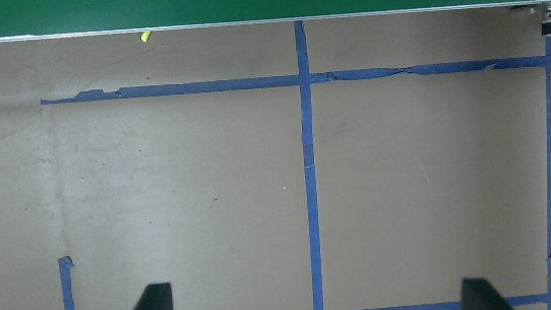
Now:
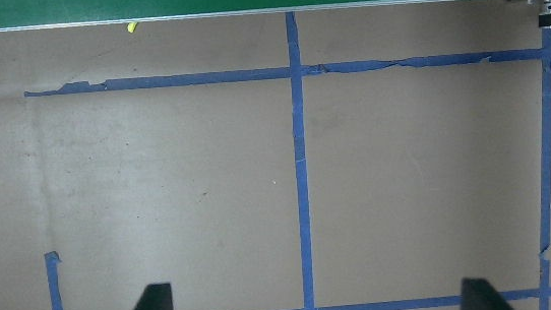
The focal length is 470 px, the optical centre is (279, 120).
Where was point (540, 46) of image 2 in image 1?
[544, 53]
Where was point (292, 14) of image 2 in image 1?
[301, 23]
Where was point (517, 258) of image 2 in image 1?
[525, 263]
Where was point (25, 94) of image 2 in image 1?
[42, 101]
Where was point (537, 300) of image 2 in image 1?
[545, 305]
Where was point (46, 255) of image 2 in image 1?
[60, 260]
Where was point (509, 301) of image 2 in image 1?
[517, 305]
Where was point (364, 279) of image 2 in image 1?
[373, 284]
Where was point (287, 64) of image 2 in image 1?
[296, 72]
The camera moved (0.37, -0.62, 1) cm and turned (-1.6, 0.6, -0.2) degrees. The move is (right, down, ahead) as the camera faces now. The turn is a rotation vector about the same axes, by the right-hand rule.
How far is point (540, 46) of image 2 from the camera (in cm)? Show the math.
In image 1: (544, 53)
Lens distortion: small
Corrected for the turn = (544, 53) rotated by (1.6, -0.6, 0.2) degrees = (539, 41)
Disparity in y = 41 - 46 = -5 px, too small to triangulate
Depth by eye ≈ 44.7 cm
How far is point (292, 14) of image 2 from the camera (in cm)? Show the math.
In image 1: (301, 23)
Lens distortion: small
Corrected for the turn = (301, 23) rotated by (1.6, -0.6, 0.2) degrees = (297, 9)
Disparity in x = 297 - 292 = 5 px, too small to triangulate
Depth by eye ≈ 43.6 cm
